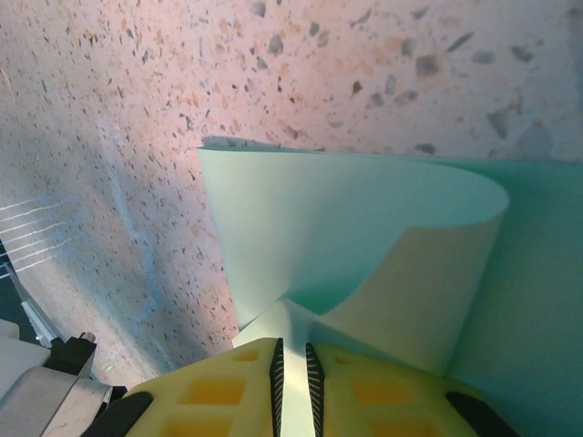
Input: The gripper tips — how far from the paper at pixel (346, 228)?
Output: 41 millimetres
